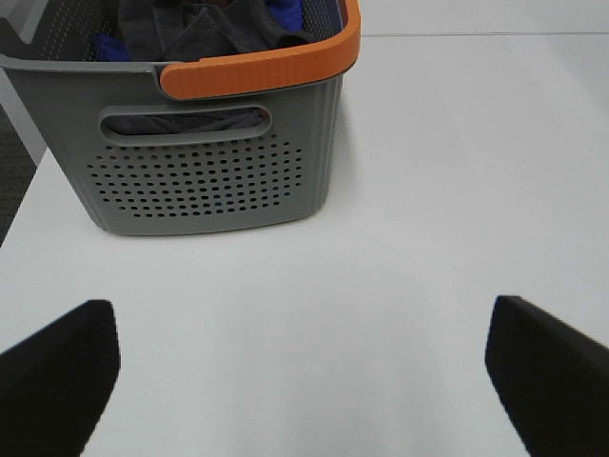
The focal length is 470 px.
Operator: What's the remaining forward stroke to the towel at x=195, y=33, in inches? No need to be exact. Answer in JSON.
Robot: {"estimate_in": 15}
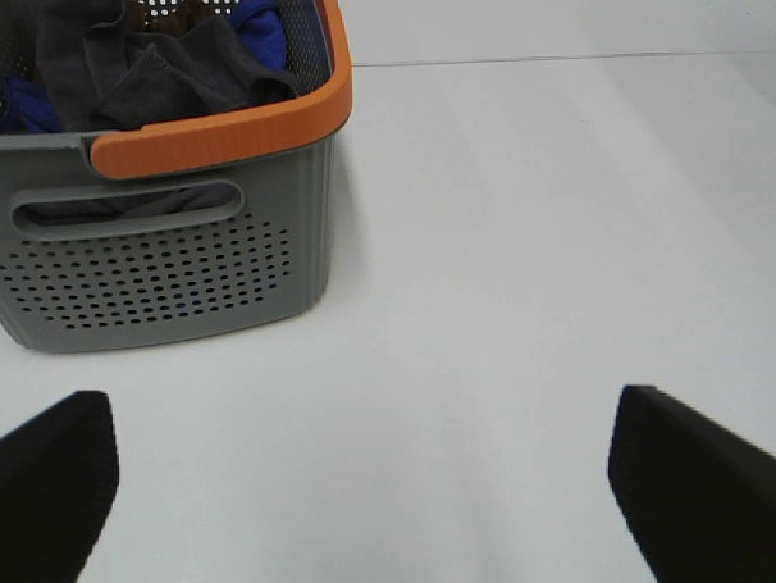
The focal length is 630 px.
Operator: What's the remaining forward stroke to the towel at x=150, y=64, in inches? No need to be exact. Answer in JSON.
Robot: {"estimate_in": 15}
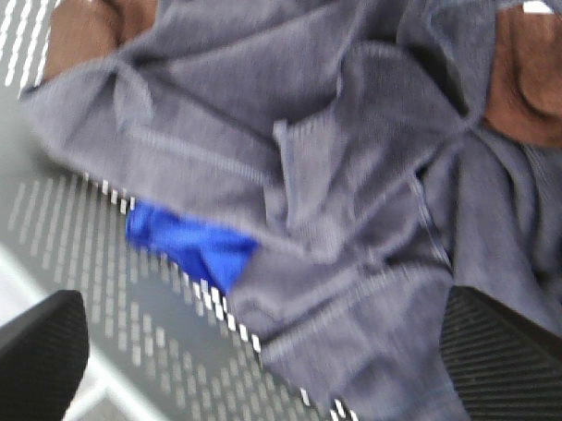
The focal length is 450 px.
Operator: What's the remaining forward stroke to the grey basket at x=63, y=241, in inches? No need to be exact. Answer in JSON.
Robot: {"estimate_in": 6}
